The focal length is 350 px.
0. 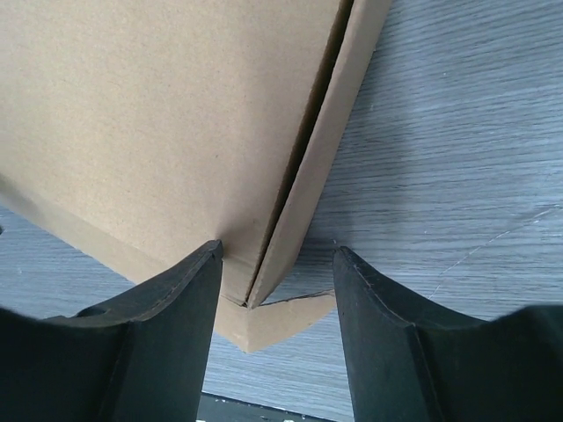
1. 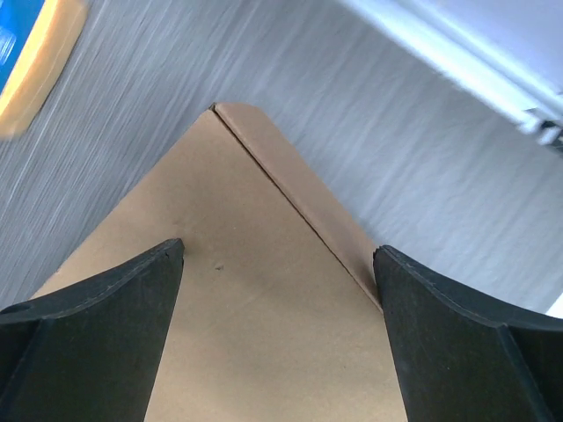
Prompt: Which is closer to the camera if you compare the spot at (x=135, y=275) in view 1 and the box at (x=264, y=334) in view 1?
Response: the spot at (x=135, y=275) in view 1

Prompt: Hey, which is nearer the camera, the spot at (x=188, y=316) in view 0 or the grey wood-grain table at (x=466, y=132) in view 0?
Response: the spot at (x=188, y=316) in view 0

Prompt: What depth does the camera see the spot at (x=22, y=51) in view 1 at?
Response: 21.1 centimetres

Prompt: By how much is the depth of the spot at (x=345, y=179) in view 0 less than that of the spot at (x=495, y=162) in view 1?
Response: 5.4 centimetres

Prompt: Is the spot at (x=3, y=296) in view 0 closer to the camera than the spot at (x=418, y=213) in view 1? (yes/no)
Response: no

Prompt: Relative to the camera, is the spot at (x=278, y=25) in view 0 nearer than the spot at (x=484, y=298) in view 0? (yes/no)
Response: yes

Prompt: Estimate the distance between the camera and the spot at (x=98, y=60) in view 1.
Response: 24.3 centimetres

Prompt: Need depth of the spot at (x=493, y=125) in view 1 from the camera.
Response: 23.7 centimetres

